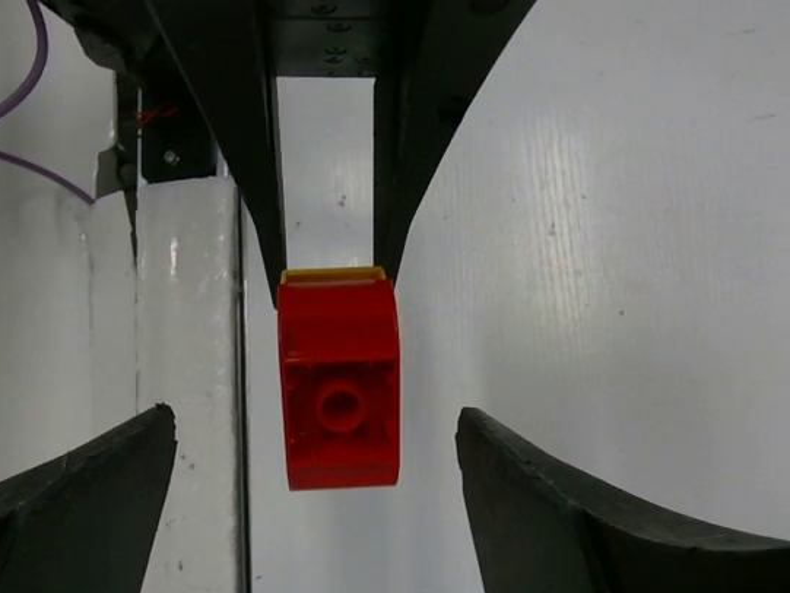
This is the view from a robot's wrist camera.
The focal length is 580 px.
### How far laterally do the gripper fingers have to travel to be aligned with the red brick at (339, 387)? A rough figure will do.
right by 7 mm

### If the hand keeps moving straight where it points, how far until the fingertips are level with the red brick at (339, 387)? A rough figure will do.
7 mm

